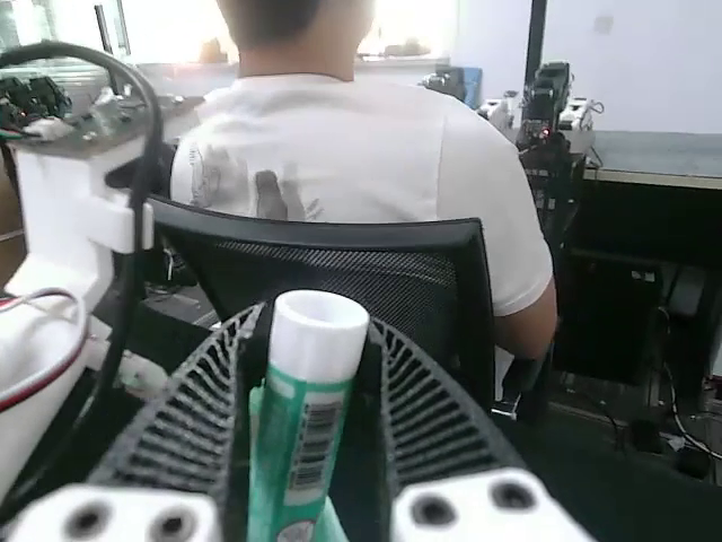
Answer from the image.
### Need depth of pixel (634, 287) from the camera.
1.403 m.

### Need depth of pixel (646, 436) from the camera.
1.376 m.

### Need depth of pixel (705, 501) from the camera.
0.349 m.

